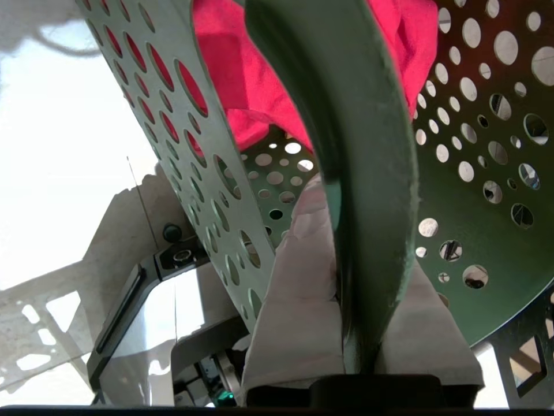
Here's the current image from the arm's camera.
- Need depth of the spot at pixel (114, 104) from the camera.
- 0.650 m
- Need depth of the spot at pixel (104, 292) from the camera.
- 0.688 m
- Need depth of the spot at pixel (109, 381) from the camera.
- 0.472 m
